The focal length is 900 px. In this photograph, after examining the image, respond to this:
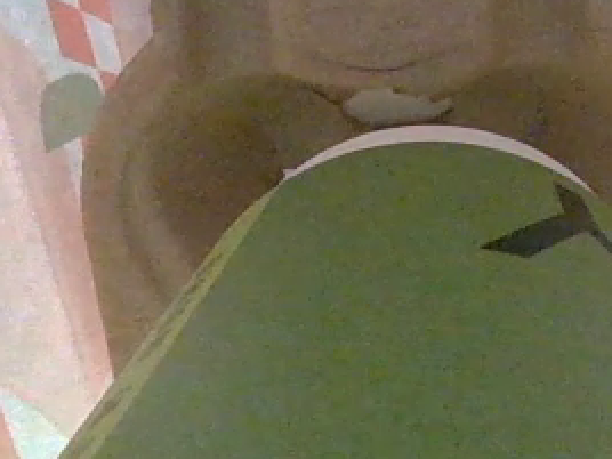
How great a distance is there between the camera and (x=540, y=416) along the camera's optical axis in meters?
0.062

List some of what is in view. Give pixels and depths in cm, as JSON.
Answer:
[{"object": "green cup", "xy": [393, 455], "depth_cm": 5.9}]

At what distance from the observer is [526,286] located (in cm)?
7.9

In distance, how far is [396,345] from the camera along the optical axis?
2.78 inches

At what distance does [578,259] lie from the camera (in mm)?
86

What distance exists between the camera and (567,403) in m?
0.064

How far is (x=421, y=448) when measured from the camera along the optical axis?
5.9cm

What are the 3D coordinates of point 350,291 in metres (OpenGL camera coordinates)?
(0.004, -0.006, -0.080)

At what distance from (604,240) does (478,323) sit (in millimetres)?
27

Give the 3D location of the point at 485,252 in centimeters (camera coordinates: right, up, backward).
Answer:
(1.7, -0.2, -8.4)

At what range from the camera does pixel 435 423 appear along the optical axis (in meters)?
0.061

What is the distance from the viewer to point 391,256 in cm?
8.5
